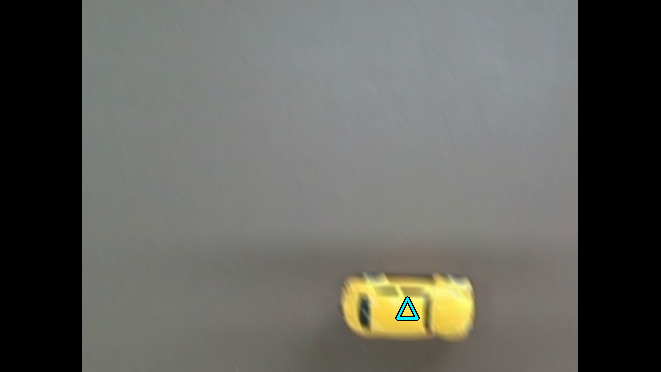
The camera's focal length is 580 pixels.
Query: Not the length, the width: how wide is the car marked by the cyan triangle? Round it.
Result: about 5 centimeters
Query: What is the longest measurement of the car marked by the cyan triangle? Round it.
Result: about 11 centimeters
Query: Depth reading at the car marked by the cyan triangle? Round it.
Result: about 45 centimeters
